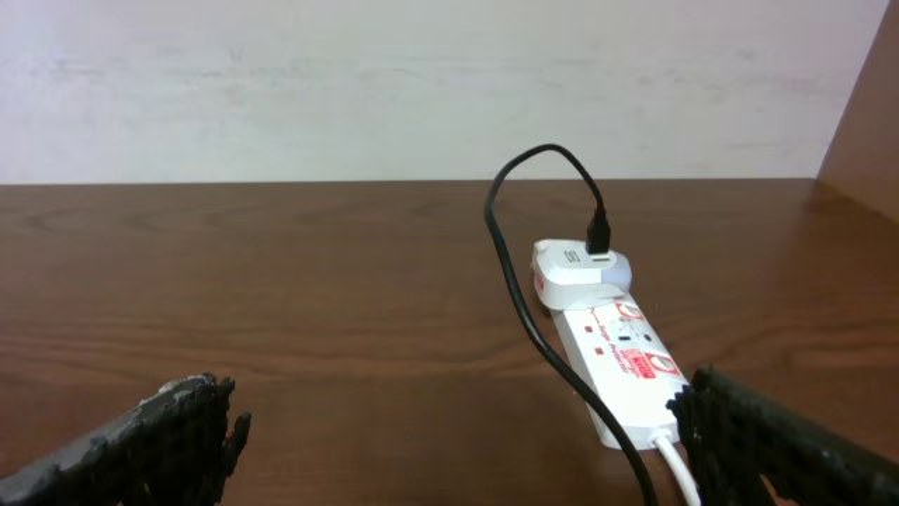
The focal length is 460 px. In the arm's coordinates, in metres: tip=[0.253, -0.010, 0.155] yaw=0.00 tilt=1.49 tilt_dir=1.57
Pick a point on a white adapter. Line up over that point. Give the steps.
White adapter: pixel (579, 271)
Where the gripper would land: below the picture
Offset right in the picture ≈ 0.094 m
Offset up in the picture ≈ 0.216 m
Picture right, in the arm's axes = (cos(yaw), sin(yaw)) = (cos(0.00), sin(0.00)) = (1.000, 0.000)
Picture up, in the arm's axes = (-sin(yaw), cos(yaw)) = (0.000, 1.000)
Move = offset right × picture right + offset up × picture up = 0.094 × (1.000, 0.000) + 0.216 × (0.000, 1.000) = (0.094, 0.216) m
Goal = tip + move = (0.253, -0.010) + (0.094, 0.216) = (0.347, 0.206) m
Distance to move = √(0.094² + 0.216²) = 0.236 m
Lined up before the move (within 0.02 m)? 0.236 ≥ 0.02, so no
